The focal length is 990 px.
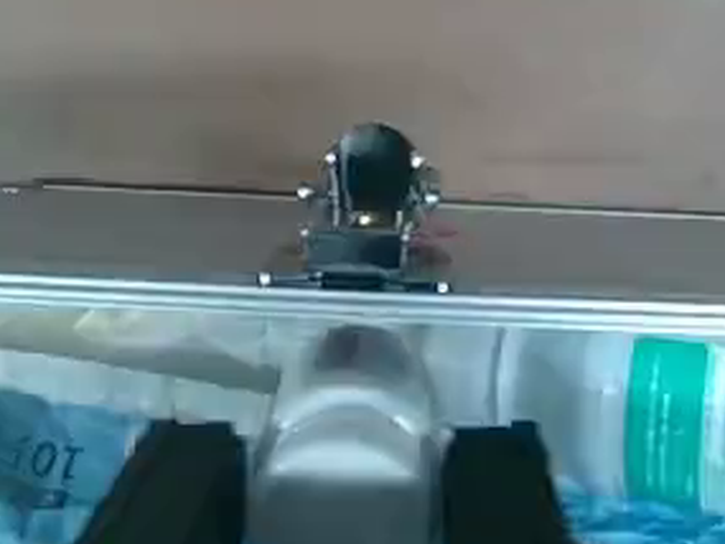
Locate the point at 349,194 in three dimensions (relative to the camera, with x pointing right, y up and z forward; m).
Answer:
(-0.002, 0.015, 0.188)

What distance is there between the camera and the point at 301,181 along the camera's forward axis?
0.949 feet

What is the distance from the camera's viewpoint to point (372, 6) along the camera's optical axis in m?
0.276

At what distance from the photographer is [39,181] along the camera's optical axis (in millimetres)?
295

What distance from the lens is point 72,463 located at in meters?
0.209

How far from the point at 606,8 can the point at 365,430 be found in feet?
0.590

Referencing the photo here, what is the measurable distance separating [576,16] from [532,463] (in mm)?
175

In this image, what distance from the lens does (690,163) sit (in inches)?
10.85

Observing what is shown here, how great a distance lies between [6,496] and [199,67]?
5.23 inches

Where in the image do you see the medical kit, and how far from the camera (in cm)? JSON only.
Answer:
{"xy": [377, 298], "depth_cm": 17.2}

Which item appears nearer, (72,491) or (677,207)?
(72,491)

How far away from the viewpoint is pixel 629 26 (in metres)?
0.269

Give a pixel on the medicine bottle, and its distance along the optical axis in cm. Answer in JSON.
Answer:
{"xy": [342, 489], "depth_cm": 13.0}

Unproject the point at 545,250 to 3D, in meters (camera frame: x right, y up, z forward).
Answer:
(0.040, 0.005, 0.215)

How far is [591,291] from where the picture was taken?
0.175 meters

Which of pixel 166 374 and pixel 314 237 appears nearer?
pixel 314 237

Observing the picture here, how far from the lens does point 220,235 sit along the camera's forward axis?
0.713 ft

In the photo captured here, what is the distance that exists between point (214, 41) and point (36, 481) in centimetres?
13.4

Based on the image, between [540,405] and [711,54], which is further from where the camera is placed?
[711,54]
